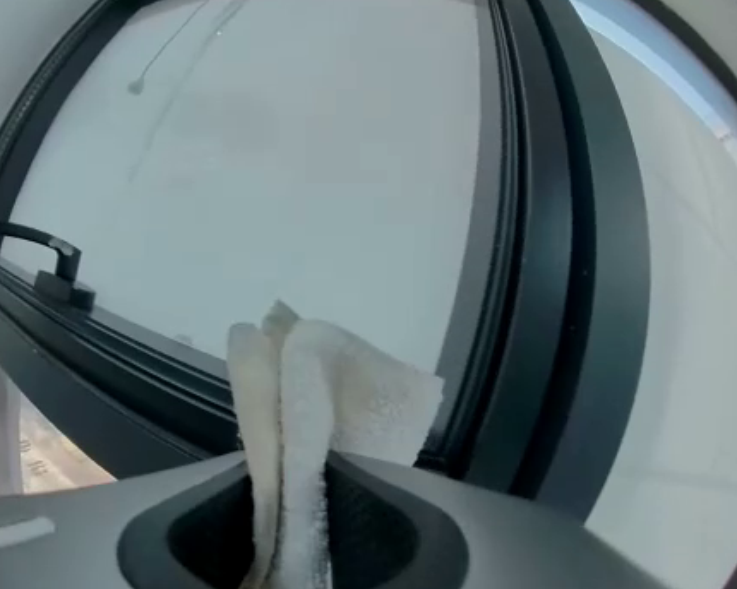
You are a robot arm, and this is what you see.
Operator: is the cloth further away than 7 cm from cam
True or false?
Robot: true
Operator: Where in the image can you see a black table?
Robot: This image doesn't seem to have a black table in it.
